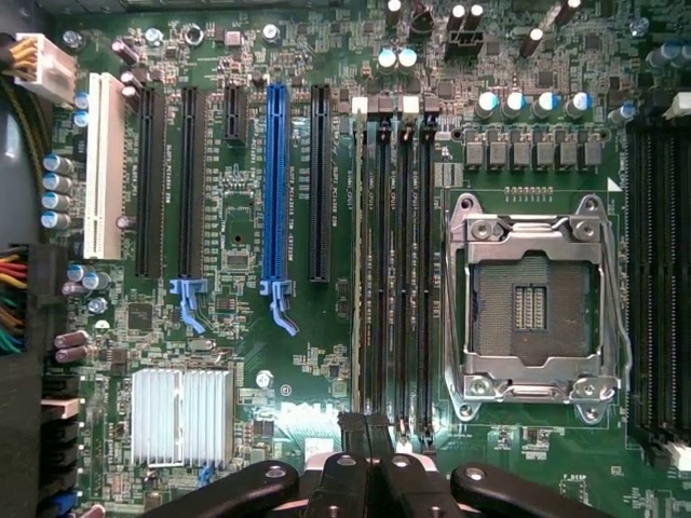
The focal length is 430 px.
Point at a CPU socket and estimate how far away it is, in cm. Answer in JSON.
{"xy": [541, 337], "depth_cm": 19.2}
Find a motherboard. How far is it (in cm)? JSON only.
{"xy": [363, 205], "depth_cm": 20.0}
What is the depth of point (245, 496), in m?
0.080
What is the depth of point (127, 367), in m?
0.206
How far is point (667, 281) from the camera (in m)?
0.189
